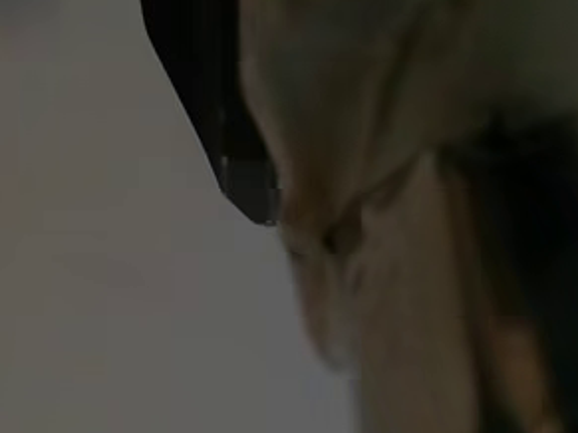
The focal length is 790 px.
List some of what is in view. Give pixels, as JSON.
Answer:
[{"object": "metal cup", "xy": [533, 366]}]

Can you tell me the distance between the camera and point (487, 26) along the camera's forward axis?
0.06m

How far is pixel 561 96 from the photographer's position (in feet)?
0.20

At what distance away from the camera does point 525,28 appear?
63mm

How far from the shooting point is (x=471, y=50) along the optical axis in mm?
64

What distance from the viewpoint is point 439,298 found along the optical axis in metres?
0.06
